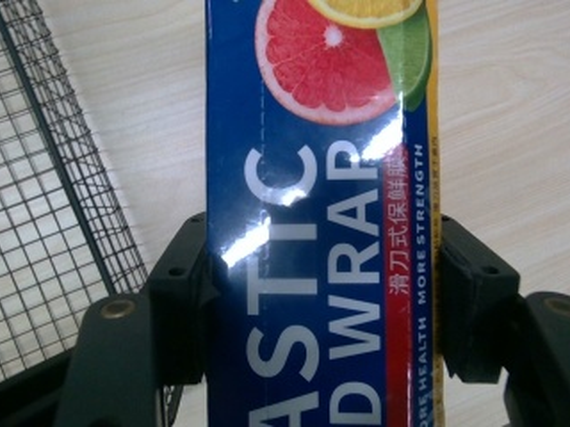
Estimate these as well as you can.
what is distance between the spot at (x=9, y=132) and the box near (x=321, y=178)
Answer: My estimate is 24.4 centimetres.
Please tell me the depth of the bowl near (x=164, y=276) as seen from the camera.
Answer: I can't find the bowl in this picture.
